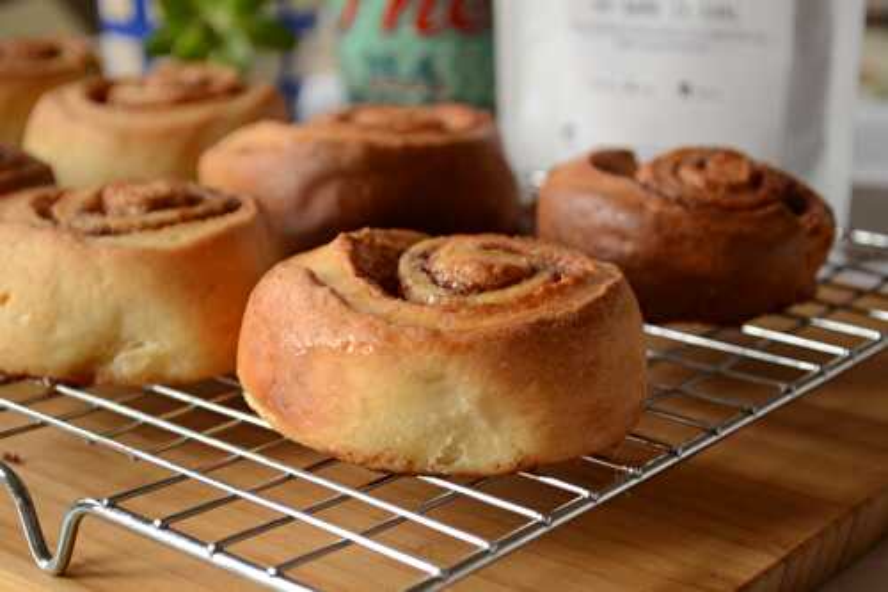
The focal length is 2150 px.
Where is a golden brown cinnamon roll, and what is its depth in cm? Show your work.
Position in the image: (444, 351)
Edges: (242, 344), (643, 361)
Size in pixels = sqrt((643 - 242)^2 + (361 - 344)^2) = 401 px
Physical size ≈ 8.3 cm
Distance = focal length * physical size / size in pixels = 2150 * 8.3 / 401 = 44.5 cm
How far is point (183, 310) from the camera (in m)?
0.499
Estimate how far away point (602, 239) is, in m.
0.537
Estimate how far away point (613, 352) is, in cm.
45.2
